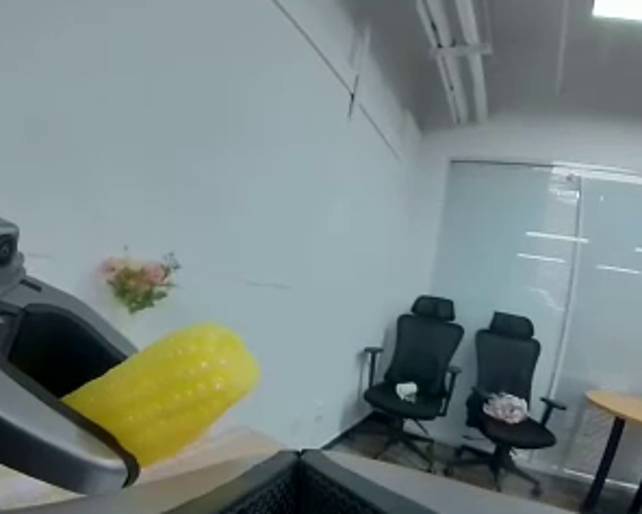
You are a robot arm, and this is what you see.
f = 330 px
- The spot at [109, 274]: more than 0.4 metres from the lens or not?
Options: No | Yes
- Yes
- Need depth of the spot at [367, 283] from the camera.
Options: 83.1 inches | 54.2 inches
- 83.1 inches
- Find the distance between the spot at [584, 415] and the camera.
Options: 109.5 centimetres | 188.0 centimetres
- 188.0 centimetres
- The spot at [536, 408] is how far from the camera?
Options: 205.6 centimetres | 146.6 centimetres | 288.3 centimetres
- 205.6 centimetres
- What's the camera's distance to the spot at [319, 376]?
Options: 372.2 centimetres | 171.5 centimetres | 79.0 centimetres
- 171.5 centimetres
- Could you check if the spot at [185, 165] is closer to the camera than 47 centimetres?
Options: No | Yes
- No
